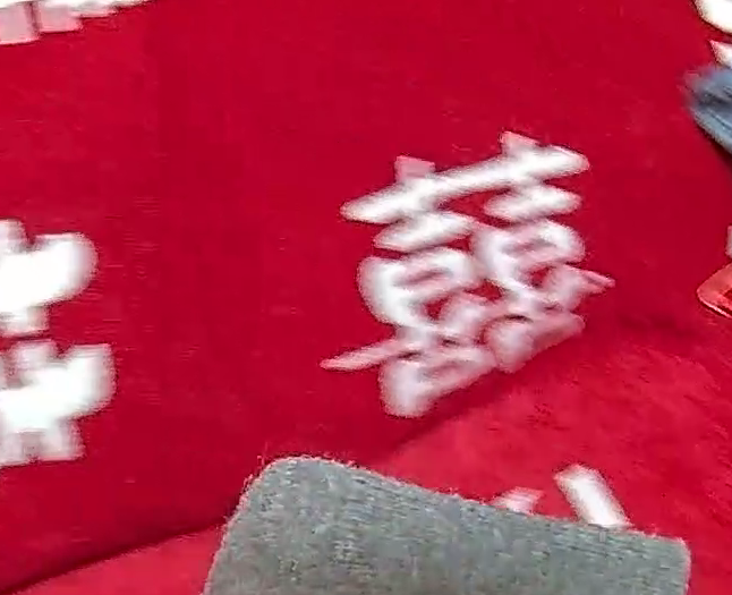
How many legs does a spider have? A spider has eight legs.
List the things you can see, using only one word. Fabric
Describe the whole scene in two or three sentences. Bright red fabric fills most of the view, and pale characters and shapes are printed or sewn on it. A grey knitted piece of fabric pokes in at the bottom, and a bit of something blue shows at the right edge. The picture is somewhat blurred, as if the camera was moving.
Are the camera and the red cover at [113, 144] less than 25cm apart? Answer yes or no. No.
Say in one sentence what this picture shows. It is a blurry close view of red fabric with white Chinese-style characters on it, with a grey knitted item in front.
